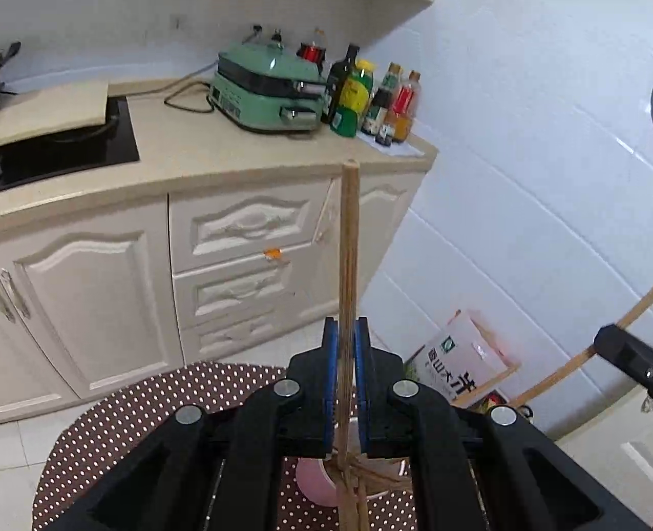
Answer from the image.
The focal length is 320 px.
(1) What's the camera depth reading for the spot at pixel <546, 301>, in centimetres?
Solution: Depth: 77.6 cm.
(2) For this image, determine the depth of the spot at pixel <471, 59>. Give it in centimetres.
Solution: 75.0 cm.
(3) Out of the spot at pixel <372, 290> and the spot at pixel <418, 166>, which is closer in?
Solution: The closer one is the spot at pixel <418, 166>.
